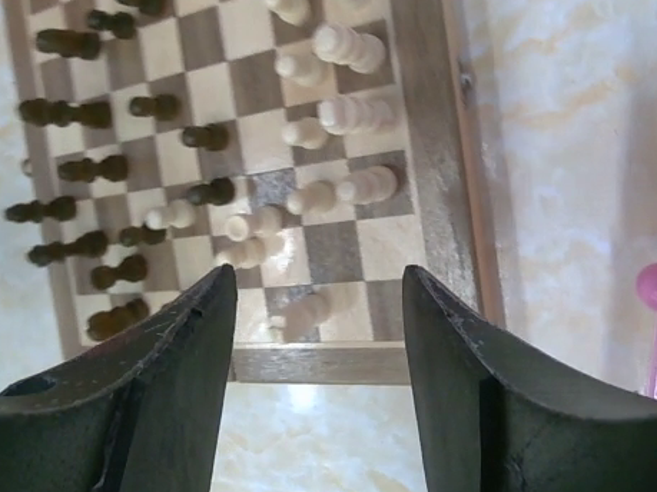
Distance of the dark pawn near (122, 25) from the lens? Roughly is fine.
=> 12 in
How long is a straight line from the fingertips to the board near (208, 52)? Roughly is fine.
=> 8 in
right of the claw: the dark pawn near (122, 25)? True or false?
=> false
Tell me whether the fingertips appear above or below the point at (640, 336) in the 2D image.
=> above
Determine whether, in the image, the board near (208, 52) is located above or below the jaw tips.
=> above
